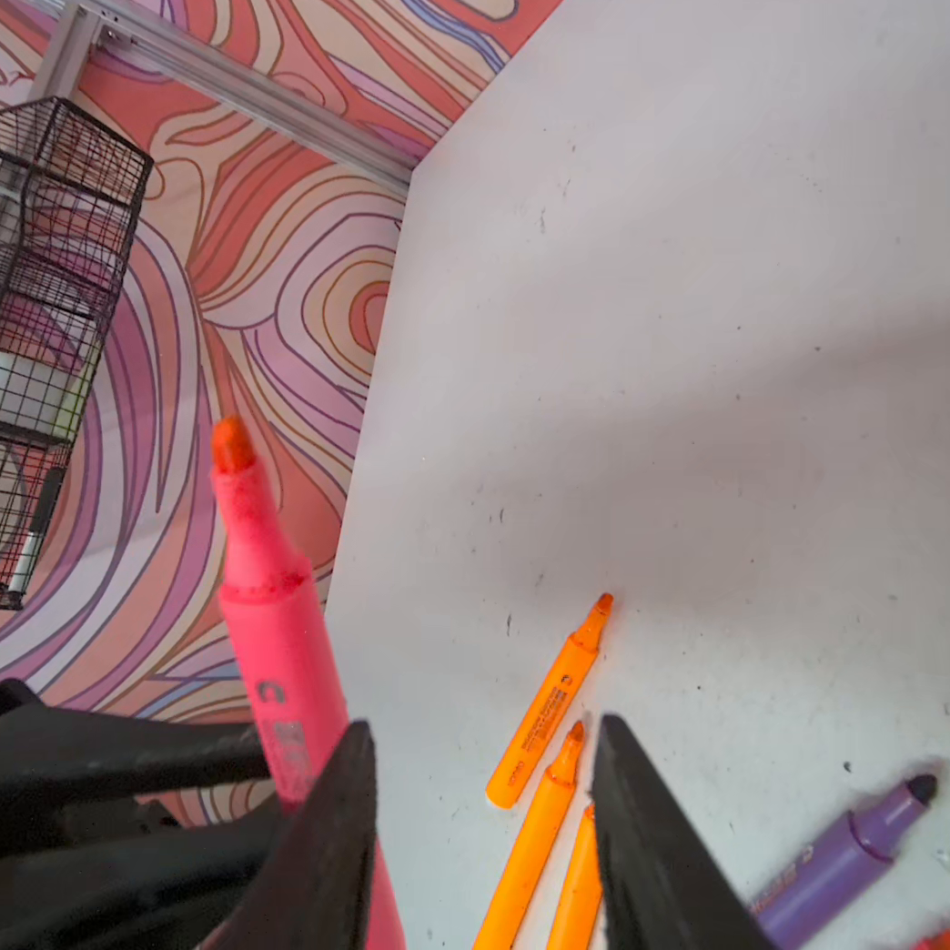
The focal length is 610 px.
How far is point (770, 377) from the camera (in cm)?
24.8
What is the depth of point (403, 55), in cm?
65.6
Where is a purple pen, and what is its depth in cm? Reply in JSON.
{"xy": [845, 861], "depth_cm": 17.1}
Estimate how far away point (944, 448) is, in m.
0.188
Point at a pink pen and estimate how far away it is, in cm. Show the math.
Location: (268, 599)
Endpoints: (226, 621), (317, 599)
Size in the image = sqrt((317 - 226)^2 + (621 - 599)^2) = 94 px
Real size: about 1.4 cm
Distance from the camera = focal length * real size / size in the image = 610 * 1.4 / 94 = 9.1 cm
